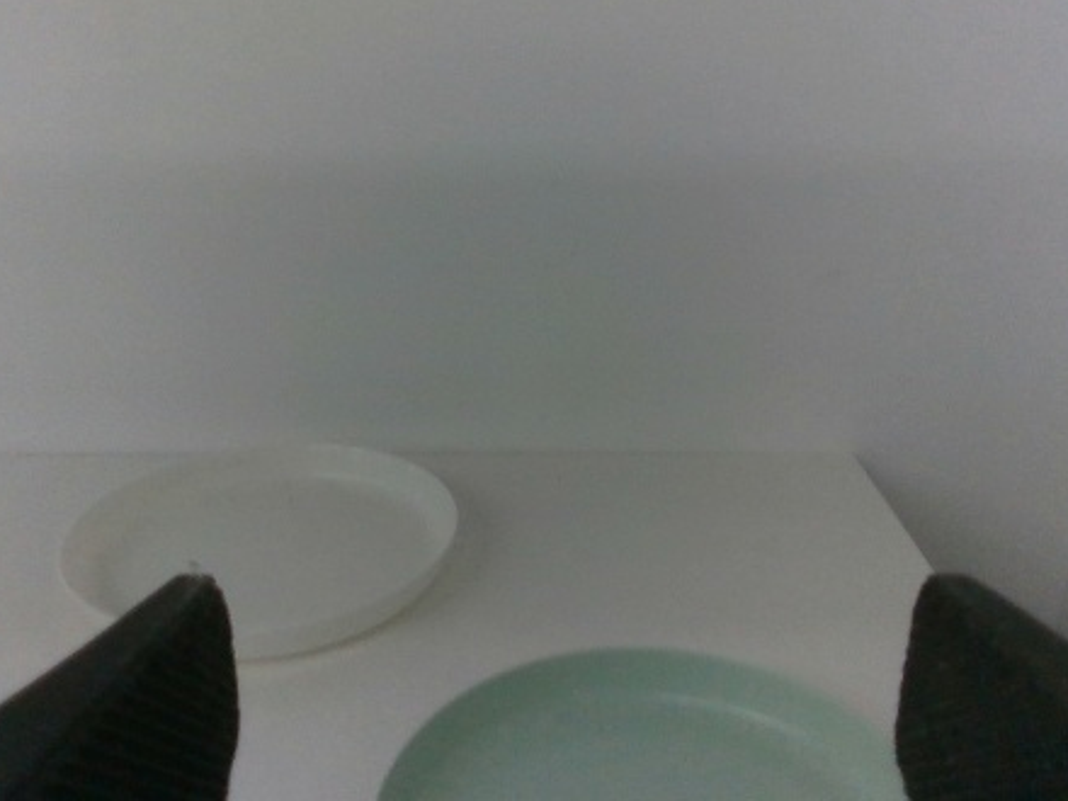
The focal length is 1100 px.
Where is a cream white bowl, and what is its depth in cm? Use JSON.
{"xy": [256, 544], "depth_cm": 54.1}
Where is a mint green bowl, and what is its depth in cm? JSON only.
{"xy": [634, 729], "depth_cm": 42.3}
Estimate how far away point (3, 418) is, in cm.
65.3
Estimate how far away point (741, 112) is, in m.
0.605
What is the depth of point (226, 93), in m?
0.596
